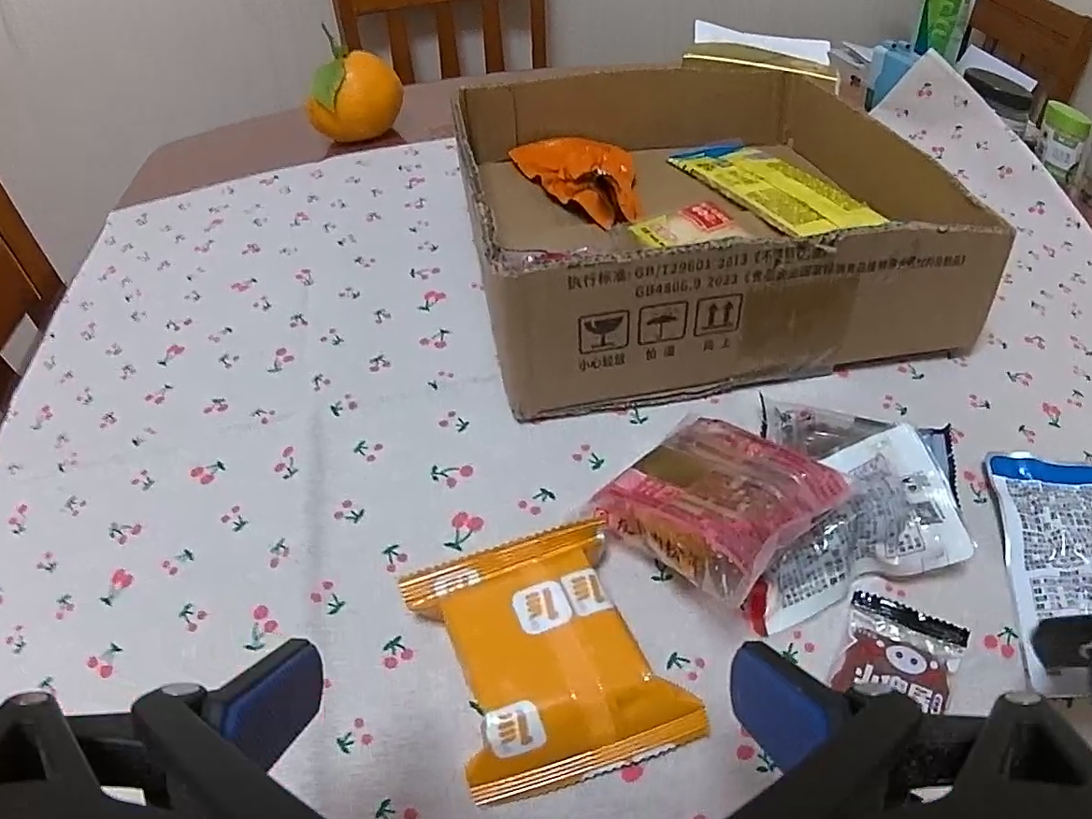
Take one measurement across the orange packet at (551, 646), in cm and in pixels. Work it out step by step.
True size ~ 7.9 cm
Endpoints: (514, 540), (596, 774)
Size in pixels = sqrt((596 - 514)**2 + (774 - 540)**2) = 248 px
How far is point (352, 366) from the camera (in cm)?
32.7
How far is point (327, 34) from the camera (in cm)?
103.5
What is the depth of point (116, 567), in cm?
25.8
